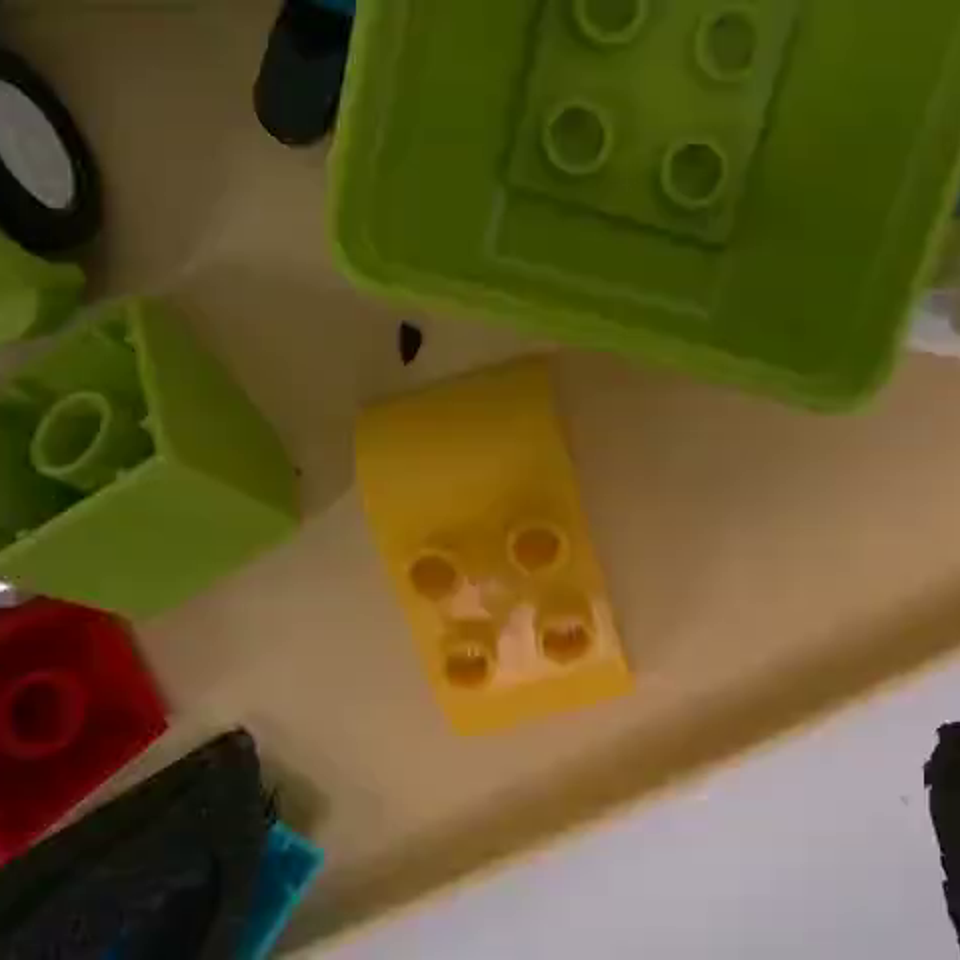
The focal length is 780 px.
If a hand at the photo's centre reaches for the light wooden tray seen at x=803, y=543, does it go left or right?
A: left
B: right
B
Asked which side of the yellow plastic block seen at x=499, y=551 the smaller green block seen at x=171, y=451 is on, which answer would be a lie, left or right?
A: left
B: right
B
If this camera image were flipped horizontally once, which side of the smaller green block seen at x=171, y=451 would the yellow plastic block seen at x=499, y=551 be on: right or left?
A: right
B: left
B
